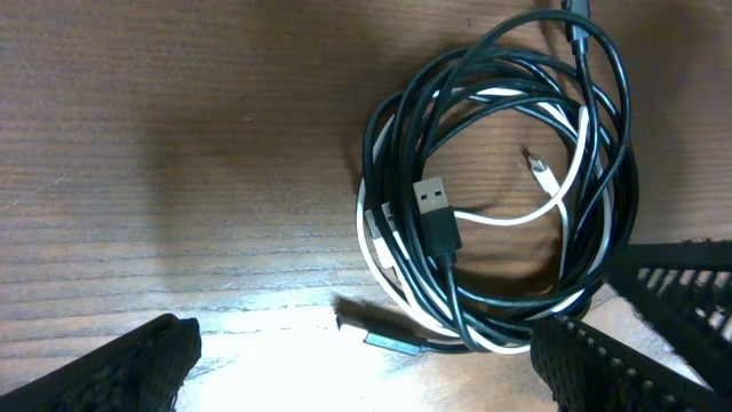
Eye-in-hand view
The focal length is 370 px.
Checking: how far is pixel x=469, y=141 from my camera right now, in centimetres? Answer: Approx. 18.8 centimetres
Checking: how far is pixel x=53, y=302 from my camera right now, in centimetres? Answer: Approx. 14.3 centimetres
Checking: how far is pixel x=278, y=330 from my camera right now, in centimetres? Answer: Approx. 16.8 centimetres
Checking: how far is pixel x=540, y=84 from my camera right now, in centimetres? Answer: Approx. 18.8 centimetres
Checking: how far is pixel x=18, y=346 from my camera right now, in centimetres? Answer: Approx. 14.1 centimetres
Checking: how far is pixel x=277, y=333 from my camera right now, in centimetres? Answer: Approx. 16.8 centimetres
